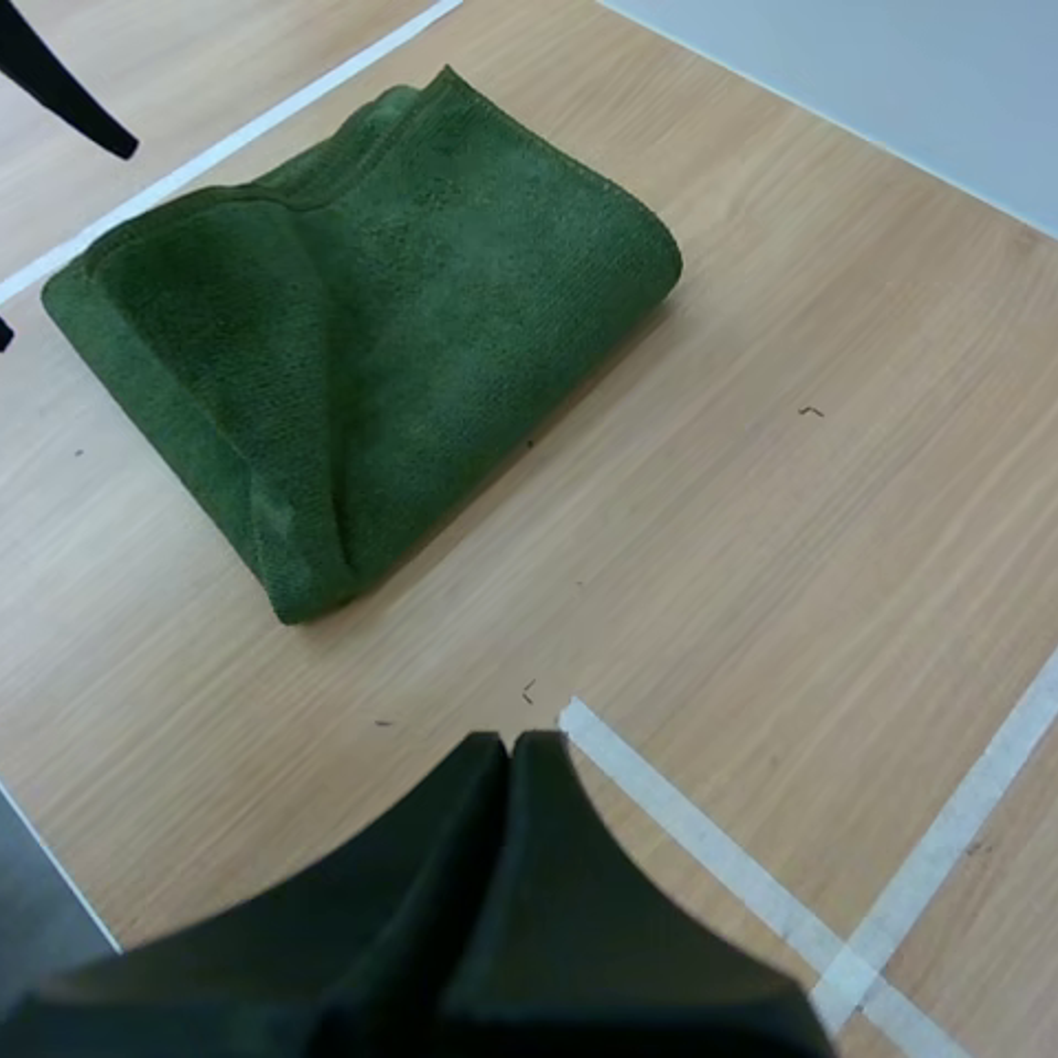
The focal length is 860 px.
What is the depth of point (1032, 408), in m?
0.34
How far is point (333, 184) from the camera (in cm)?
35.4
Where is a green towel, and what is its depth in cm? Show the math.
Location: (342, 331)
Edge pixels: (170, 461), (569, 159)
Span in the image = √((569 − 170)² + (461 − 159)²) = 500 px
Real span ≈ 19.6 cm
Distance = focal length × real span ÷ span in the image = 860 × 19.6 ÷ 500 = 33.7 cm
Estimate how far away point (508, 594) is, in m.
0.31
